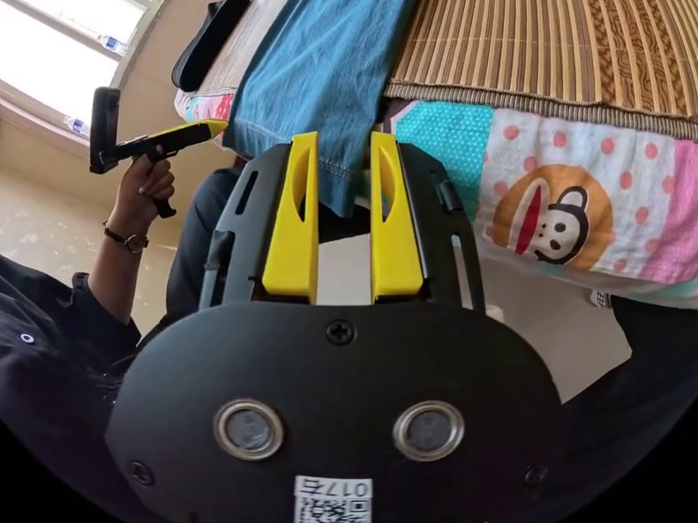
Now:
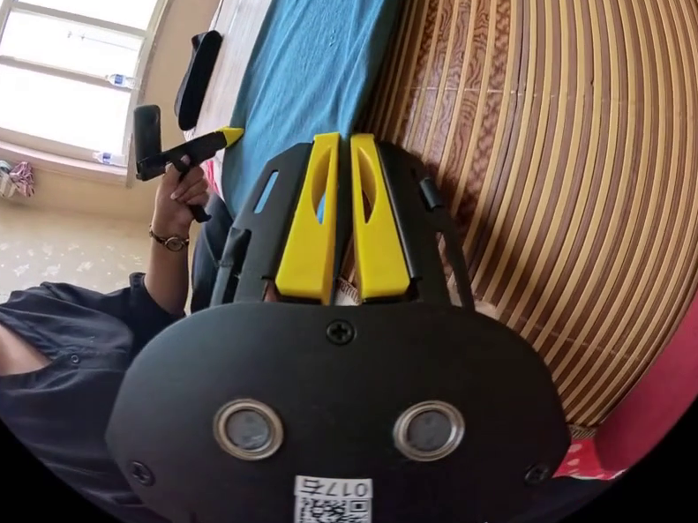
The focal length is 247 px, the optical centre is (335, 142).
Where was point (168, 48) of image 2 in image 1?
[171, 20]
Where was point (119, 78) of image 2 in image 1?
[112, 41]
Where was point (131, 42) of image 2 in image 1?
[133, 9]
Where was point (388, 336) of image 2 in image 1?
on the gripper
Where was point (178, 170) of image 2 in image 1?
moved
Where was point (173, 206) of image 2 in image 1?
moved
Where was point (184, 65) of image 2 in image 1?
[184, 43]
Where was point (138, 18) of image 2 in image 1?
out of view
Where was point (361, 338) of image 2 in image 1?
on the gripper
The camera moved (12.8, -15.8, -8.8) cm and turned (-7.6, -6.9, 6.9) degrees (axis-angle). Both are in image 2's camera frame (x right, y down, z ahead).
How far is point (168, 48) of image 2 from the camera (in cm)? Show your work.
Same point in image 1: (171, 20)
Lens distortion: too large to triangulate
Depth by eye ≈ 123.7 cm
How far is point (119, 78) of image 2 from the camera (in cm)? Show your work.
Same point in image 1: (112, 41)
Lens distortion: too large to triangulate
Depth by eye ≈ 114.3 cm
